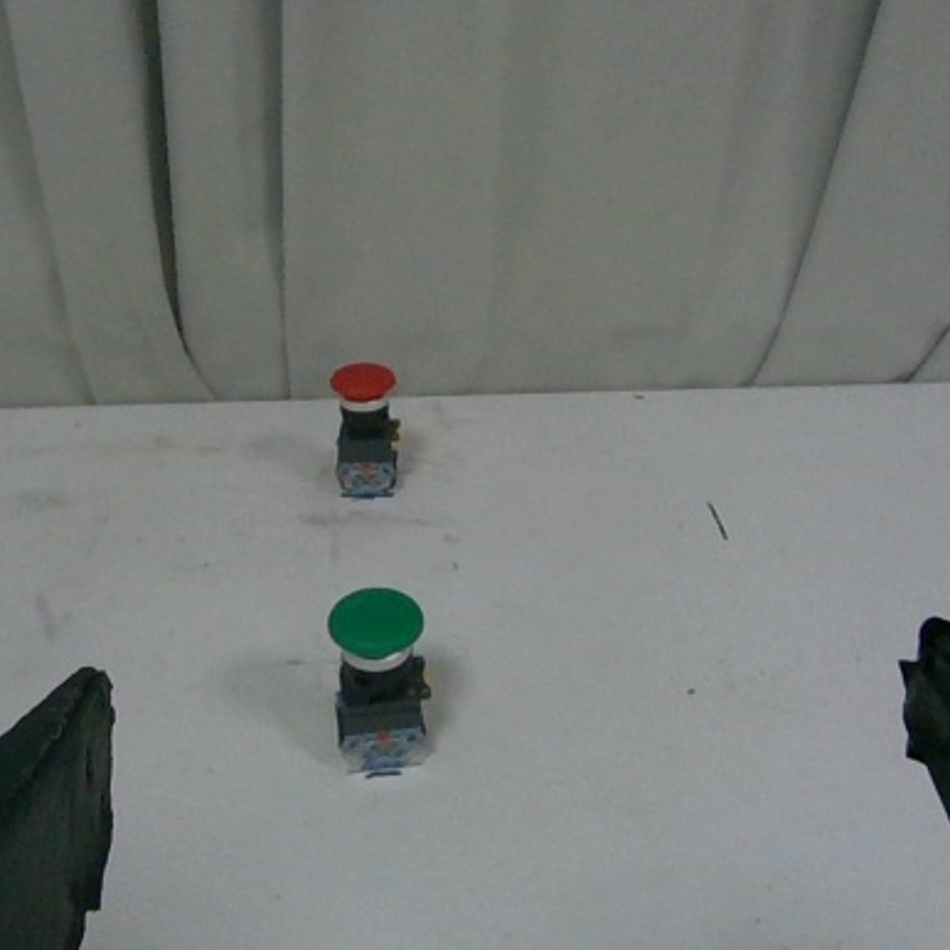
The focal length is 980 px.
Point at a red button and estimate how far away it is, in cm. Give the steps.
Position in the image: (363, 380)
Edge pixels: (331, 382), (395, 382)
Apparent size = 395 − 331 = 64 px
Actual size ≈ 3.7 cm
Distance from the camera = focal length × actual size / apparent size = 980 × 3.7 / 64 = 56.7 cm
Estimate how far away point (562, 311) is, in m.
0.662
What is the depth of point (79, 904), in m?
0.090
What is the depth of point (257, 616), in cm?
51.2
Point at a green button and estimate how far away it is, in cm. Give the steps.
Position in the image: (375, 623)
Edge pixels: (328, 623), (422, 623)
Apparent size = 422 − 328 = 94 px
Actual size ≈ 3.8 cm
Distance from the camera = focal length × actual size / apparent size = 980 × 3.8 / 94 = 39.6 cm
